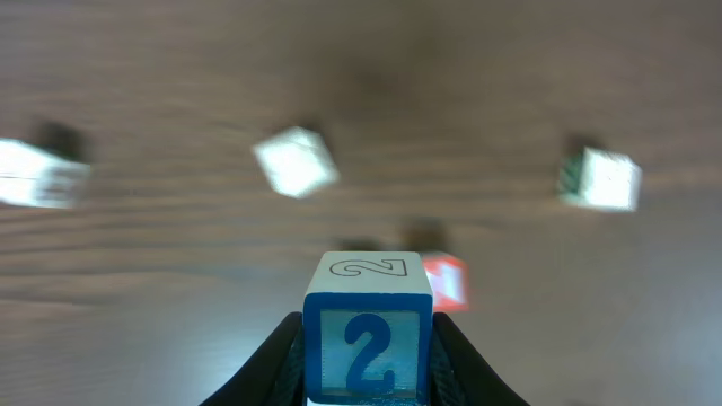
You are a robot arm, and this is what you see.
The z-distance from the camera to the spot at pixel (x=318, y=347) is 8.3 centimetres.
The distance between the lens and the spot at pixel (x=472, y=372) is 6.3 centimetres.
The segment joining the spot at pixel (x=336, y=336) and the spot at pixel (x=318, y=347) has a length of 0.5 centimetres.
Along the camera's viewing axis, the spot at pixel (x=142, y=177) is 23.4 centimetres out.
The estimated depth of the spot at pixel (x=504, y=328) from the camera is 24.8 centimetres.
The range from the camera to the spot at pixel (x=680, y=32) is 26.9 centimetres.
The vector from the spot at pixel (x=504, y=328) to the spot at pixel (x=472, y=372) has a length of 20.7 centimetres.
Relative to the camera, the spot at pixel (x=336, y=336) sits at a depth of 8.2 centimetres.
